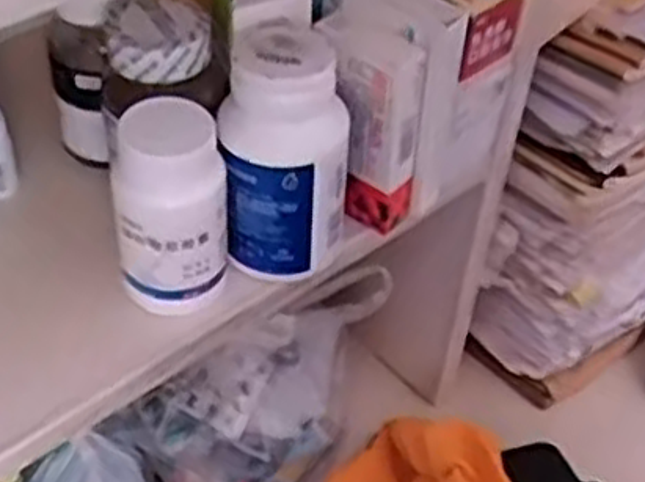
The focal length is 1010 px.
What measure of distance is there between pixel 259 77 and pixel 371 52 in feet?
0.213

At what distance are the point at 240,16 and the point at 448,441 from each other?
0.331 metres

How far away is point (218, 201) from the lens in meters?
0.462

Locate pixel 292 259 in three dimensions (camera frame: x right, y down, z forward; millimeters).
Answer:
(-15, 9, 494)

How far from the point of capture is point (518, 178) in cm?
67.0

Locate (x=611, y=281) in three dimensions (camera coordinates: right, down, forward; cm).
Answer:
(20.1, 2.9, 71.6)

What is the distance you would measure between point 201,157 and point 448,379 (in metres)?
0.378

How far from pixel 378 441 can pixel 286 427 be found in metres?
0.091

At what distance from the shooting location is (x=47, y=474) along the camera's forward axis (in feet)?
2.098

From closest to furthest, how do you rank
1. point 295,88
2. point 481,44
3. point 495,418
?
point 295,88 < point 481,44 < point 495,418

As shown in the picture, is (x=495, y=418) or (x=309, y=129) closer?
(x=309, y=129)

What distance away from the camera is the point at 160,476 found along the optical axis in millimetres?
677

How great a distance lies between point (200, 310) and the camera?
50.2 cm

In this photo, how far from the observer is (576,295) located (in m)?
0.723

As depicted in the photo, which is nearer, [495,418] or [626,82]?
[626,82]

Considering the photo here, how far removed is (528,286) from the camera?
2.370 ft

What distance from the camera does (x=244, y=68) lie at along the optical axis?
438 mm

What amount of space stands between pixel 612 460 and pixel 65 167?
0.442 meters

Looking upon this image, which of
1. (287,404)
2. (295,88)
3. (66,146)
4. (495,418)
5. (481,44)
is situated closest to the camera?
(295,88)

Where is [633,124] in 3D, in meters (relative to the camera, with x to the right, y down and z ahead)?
(0.189, -0.070, 0.627)

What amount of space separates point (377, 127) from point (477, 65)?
0.063m

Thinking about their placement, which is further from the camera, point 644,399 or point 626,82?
point 644,399

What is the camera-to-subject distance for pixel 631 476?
2.383 ft
